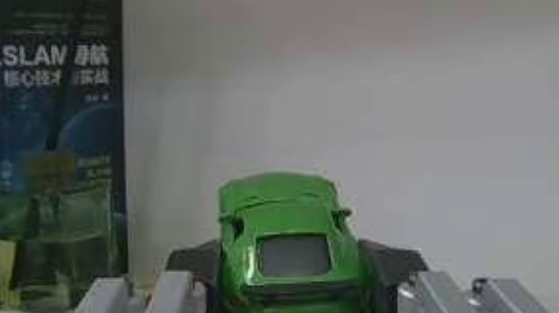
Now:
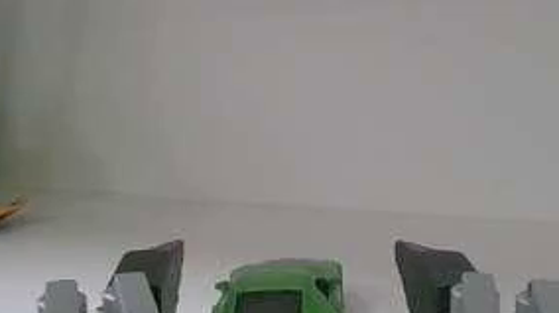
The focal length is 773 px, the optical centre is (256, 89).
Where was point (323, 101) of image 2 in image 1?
[392, 208]
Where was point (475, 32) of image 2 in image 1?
[499, 160]
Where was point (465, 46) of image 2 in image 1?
[492, 170]
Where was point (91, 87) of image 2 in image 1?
[214, 197]
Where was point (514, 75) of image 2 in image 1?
[527, 191]
